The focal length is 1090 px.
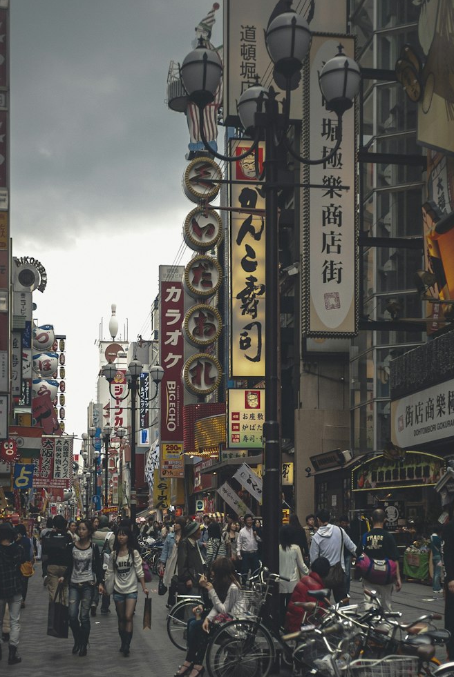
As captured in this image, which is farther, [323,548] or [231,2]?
[231,2]

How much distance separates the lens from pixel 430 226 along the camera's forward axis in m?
27.2

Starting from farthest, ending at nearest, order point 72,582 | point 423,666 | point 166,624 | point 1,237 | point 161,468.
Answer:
point 161,468
point 1,237
point 166,624
point 72,582
point 423,666

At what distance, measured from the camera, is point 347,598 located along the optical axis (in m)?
14.6

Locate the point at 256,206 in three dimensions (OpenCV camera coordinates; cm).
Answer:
(116, -527, 4342)

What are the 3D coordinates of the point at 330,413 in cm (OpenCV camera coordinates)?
(435, 313, 4628)

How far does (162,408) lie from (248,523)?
129ft

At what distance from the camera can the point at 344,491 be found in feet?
136

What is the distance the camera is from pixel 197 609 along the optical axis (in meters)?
15.1

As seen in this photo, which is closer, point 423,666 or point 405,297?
point 423,666

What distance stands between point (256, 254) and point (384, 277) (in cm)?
496

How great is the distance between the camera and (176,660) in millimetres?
16327

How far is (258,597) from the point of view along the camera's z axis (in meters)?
13.8

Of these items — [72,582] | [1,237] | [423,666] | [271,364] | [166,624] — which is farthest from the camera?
[1,237]

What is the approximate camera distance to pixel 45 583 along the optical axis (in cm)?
3339

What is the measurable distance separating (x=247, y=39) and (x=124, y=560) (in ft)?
87.3

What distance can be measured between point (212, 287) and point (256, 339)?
25.0 feet

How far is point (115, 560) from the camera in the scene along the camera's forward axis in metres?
16.7

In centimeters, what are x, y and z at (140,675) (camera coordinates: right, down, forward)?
(-114, 445, 1454)

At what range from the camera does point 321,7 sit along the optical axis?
129ft

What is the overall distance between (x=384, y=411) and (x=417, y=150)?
33.5 ft

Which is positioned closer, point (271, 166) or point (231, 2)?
point (271, 166)

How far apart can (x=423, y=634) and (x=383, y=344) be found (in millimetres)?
33555
